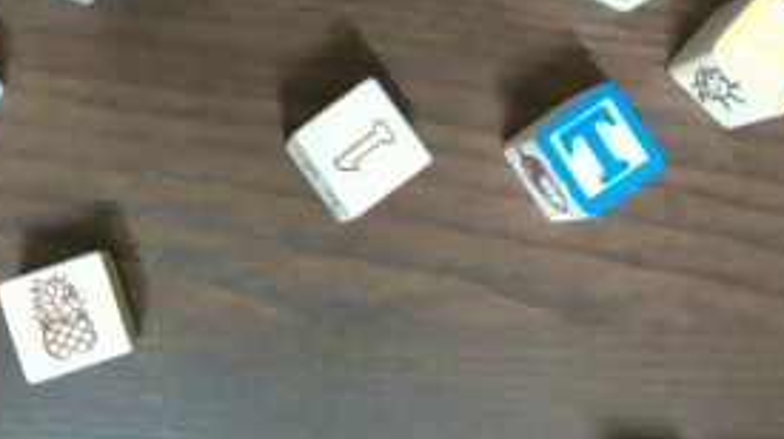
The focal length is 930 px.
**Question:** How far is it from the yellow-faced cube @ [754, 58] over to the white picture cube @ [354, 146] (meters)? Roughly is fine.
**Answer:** 0.13 meters

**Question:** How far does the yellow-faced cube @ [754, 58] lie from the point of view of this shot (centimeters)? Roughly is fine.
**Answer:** 28 centimeters

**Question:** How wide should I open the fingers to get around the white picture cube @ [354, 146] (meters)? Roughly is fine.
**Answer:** 0.03 meters

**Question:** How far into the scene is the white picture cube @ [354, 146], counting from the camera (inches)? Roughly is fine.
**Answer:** 11 inches

